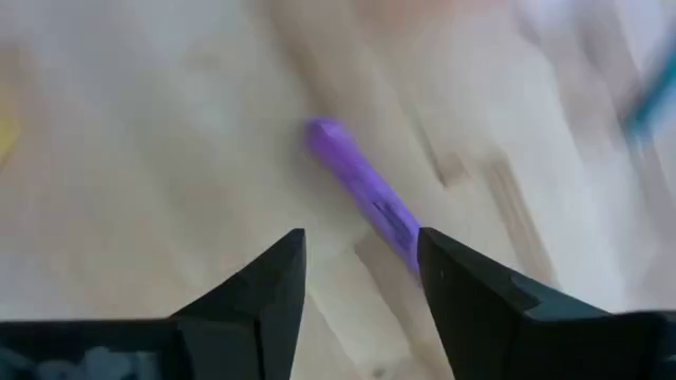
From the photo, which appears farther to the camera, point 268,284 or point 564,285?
point 564,285

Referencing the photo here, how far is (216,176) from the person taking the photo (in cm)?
15.8

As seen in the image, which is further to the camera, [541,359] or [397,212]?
[397,212]

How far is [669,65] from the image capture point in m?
0.21

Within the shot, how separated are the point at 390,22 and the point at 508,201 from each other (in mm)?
120

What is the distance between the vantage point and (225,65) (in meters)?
0.15

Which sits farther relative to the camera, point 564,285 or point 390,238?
point 564,285

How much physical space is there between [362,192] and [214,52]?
95mm

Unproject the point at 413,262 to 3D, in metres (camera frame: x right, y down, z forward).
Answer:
(0.043, 0.041, 0.189)

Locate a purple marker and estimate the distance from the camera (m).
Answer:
[363, 195], 0.177 m

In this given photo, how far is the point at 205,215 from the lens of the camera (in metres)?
0.16

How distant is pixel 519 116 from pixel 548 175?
42 millimetres

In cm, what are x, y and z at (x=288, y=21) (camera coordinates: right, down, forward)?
(-2.2, -7.6, 15.7)

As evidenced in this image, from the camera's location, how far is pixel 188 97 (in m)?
0.15

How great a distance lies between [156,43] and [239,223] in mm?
86

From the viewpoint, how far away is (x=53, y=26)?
0.13 meters

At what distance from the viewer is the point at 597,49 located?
201 millimetres

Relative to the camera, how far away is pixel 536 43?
191 millimetres
